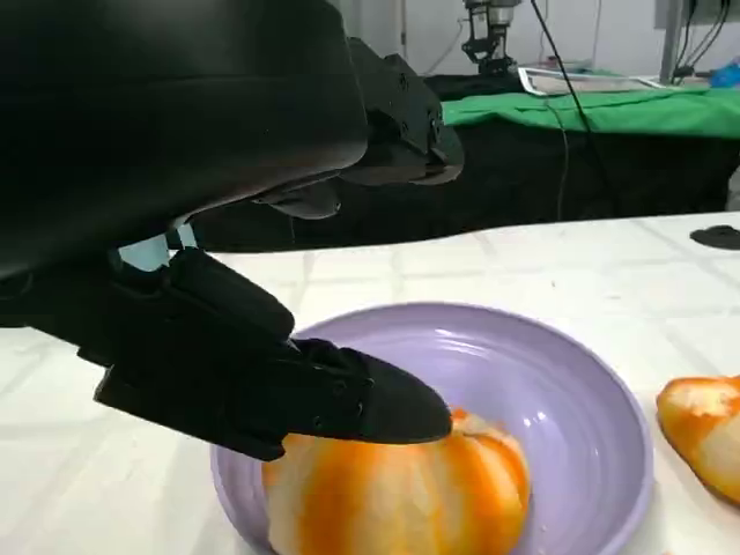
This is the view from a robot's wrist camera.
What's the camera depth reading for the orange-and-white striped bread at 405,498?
approx. 144 mm

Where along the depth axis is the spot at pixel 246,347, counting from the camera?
approx. 95 mm

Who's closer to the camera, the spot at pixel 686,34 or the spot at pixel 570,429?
the spot at pixel 570,429

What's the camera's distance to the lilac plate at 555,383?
approx. 246 mm

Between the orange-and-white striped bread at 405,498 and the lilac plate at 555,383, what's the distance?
approx. 135 mm

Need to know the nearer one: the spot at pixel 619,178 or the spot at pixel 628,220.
the spot at pixel 628,220

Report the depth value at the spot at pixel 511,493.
approx. 159 mm

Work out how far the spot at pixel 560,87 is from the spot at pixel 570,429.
approx. 902 mm

